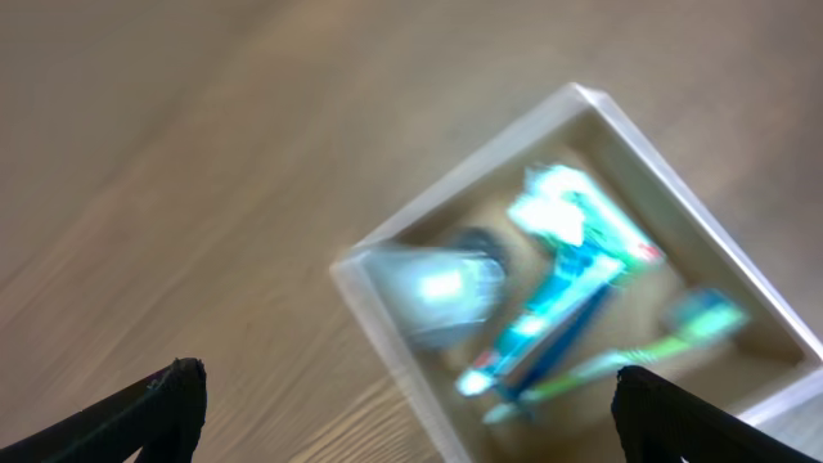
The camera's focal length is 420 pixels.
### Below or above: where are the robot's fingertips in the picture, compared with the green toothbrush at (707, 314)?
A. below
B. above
A.

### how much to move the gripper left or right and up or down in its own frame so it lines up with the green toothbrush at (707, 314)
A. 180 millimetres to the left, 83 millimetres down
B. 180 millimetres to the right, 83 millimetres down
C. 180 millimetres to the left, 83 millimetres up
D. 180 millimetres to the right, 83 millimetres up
B.

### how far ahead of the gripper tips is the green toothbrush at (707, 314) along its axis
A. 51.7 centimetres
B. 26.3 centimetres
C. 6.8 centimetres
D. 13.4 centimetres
D.

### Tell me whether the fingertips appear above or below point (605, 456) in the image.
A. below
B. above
B.

